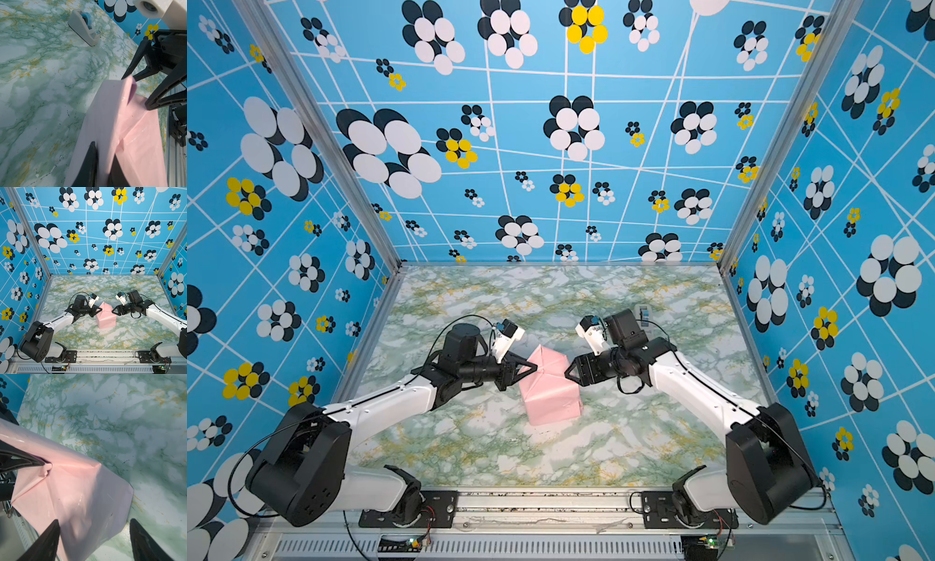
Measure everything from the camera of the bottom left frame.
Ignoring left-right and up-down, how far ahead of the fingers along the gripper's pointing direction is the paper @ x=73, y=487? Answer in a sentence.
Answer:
Ignoring sideways offset, the paper @ x=73, y=487 is ahead of the fingertips along the approach axis by 0.021 m.
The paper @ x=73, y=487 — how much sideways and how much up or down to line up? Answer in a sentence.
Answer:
The gripper is lined up with the paper @ x=73, y=487 once it moves 0.019 m to the left and 0.023 m up.
